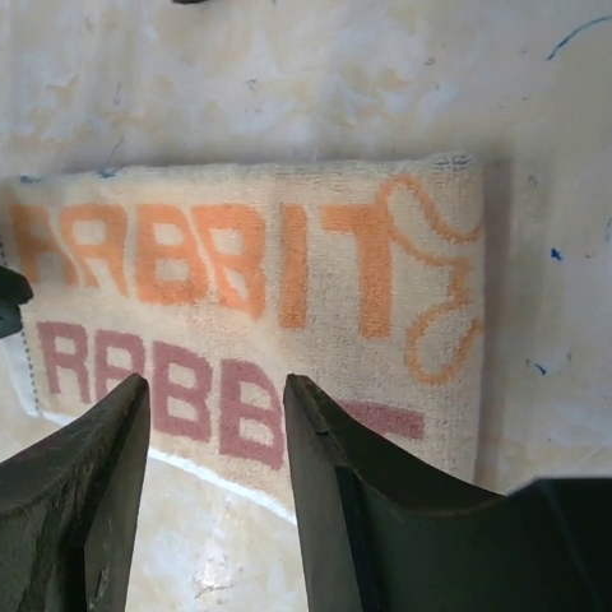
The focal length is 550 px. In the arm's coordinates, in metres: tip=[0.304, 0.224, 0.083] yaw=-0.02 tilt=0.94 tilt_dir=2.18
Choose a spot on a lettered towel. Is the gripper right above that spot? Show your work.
Lettered towel: at (225, 277)
Spot straight below the gripper: (314, 352)
Error right in the picture ≈ -0.039 m
Error up in the picture ≈ 0.023 m
Picture right, in the arm's axes = (cos(yaw), sin(yaw)) = (cos(-0.02), sin(-0.02)) = (1.000, -0.020)
Picture up, in the arm's axes = (-sin(yaw), cos(yaw)) = (0.020, 1.000)
Move = error right × picture right + error up × picture up = -0.039 × (1.000, -0.020) + 0.023 × (0.020, 1.000) = (-0.039, 0.024) m
Goal = tip + move = (0.304, 0.224) + (-0.039, 0.024) = (0.265, 0.248) m
Distance to move = √((-0.039)² + 0.024²) = 0.046 m
Lined up (within 0.02 m)? 0.046 ≥ 0.02, so no
